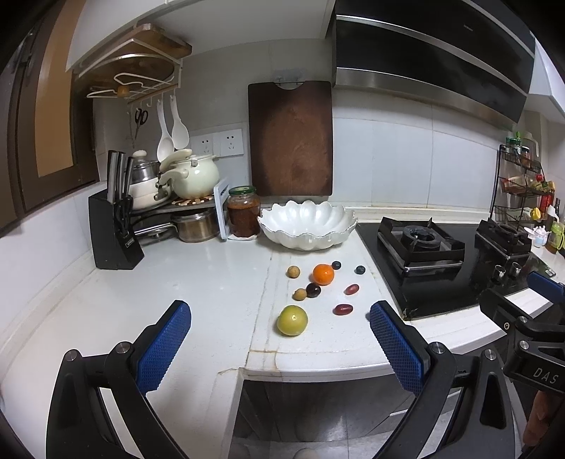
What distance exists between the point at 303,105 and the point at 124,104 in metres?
0.676

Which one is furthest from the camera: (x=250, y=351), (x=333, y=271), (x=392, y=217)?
(x=392, y=217)

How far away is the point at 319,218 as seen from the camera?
0.722 metres

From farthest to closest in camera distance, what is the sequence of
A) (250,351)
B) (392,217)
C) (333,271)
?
(392,217)
(333,271)
(250,351)

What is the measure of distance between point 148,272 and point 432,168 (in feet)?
3.360

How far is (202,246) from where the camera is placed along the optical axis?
628mm

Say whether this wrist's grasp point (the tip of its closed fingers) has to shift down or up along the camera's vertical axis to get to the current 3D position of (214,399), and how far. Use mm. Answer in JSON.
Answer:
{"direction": "down", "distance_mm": 175}

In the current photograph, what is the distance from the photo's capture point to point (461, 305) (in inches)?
12.13

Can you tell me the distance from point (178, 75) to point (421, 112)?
850 millimetres

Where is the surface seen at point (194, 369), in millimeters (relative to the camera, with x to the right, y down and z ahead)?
(-126, 192, 262)

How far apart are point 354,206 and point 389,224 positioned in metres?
0.199

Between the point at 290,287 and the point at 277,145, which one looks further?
the point at 277,145

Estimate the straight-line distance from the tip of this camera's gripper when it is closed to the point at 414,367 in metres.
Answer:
0.088

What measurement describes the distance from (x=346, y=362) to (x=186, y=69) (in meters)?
0.953

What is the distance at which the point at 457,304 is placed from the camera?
31.3 centimetres

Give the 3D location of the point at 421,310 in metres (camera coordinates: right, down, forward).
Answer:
(0.259, 0.131, 0.321)

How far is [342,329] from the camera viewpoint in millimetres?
325

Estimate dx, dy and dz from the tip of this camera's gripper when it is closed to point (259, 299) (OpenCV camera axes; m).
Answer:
(-0.039, 0.081, 0.279)

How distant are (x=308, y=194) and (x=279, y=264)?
301 mm

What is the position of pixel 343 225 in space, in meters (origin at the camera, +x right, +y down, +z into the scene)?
(0.196, -0.045, 0.651)

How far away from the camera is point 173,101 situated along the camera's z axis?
0.524 m

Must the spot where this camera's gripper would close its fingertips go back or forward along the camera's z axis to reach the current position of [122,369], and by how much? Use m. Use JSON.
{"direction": "back", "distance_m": 0.078}

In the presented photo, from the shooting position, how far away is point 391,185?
70.5 cm

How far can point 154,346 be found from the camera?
0.234 ft

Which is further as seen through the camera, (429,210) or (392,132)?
(429,210)

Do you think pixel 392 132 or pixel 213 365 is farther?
pixel 392 132

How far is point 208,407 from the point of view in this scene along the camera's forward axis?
0.207 meters
